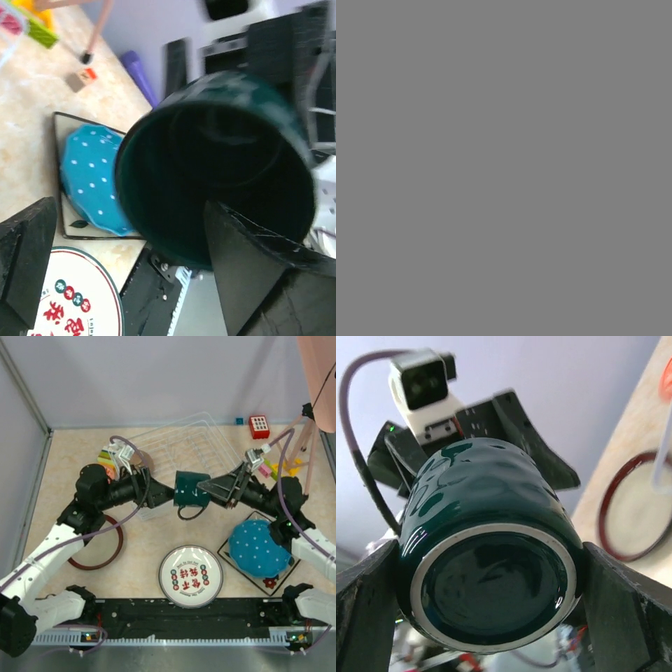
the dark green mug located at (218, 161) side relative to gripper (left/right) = right
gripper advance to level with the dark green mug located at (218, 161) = 45mm
